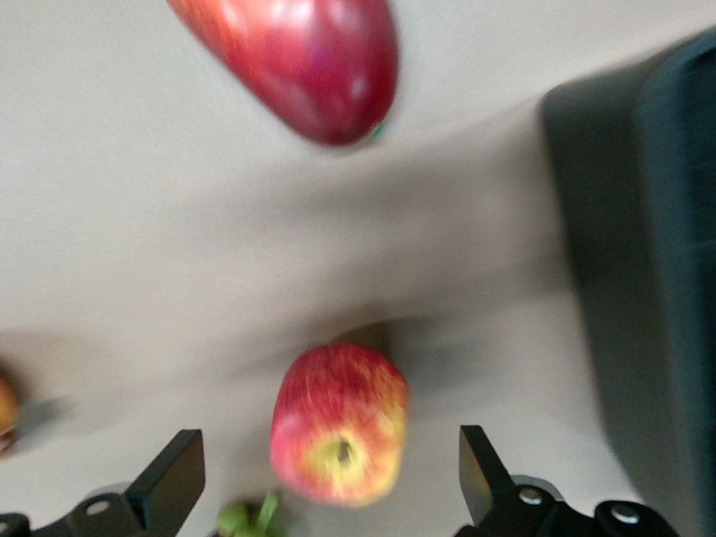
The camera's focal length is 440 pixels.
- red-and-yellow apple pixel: 339,423
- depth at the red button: no red button visible
